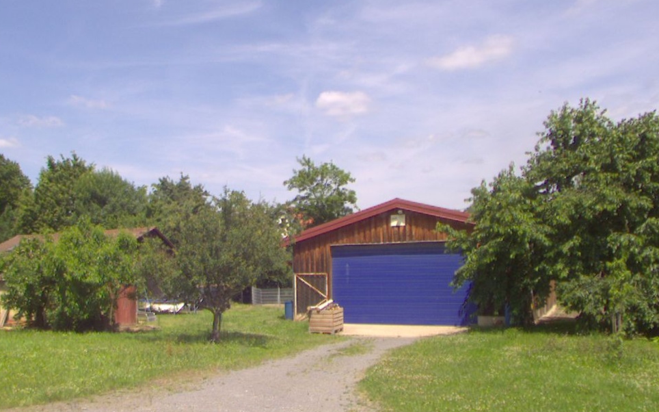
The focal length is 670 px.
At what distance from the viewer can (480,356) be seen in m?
15.4

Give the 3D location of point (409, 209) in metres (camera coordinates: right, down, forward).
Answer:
(3.10, 0.17, 27.84)

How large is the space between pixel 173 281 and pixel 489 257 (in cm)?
971

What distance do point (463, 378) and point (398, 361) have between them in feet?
9.00

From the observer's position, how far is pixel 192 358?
15.3 metres

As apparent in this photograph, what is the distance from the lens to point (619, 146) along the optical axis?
69.1 ft

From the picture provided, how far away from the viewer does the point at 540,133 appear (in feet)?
76.7

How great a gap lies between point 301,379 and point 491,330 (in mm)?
11409

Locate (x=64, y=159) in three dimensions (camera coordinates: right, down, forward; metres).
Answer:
(-22.02, -3.90, 53.93)

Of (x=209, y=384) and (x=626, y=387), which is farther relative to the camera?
(x=209, y=384)

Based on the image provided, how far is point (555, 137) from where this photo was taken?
23.2 metres

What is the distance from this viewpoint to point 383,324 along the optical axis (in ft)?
93.0

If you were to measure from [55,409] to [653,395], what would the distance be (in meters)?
8.90

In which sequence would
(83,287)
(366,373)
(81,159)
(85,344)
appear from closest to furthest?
1. (366,373)
2. (85,344)
3. (83,287)
4. (81,159)

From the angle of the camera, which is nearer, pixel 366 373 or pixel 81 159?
pixel 366 373

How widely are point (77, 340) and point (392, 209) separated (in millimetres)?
14576

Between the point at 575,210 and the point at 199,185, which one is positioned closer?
the point at 575,210

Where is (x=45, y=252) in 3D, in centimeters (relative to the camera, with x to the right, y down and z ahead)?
(-971, 147, 2182)

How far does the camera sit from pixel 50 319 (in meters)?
23.1

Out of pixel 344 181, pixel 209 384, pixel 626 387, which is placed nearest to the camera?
pixel 626 387

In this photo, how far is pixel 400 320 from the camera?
28.1 m

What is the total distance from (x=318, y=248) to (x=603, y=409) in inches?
816

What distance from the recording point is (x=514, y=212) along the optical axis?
21082 mm
